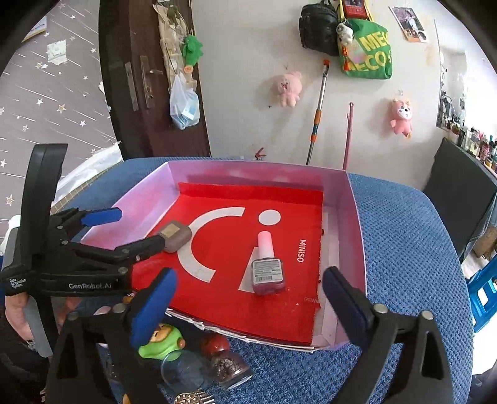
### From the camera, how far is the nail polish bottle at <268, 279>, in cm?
Approx. 18.1 centimeters.

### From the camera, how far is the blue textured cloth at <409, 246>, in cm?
Approx. 20.9 centimeters.

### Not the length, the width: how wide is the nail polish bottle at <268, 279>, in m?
Approx. 0.030 meters.

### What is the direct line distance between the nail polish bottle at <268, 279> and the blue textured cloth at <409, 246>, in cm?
Approx. 22.5 centimeters.

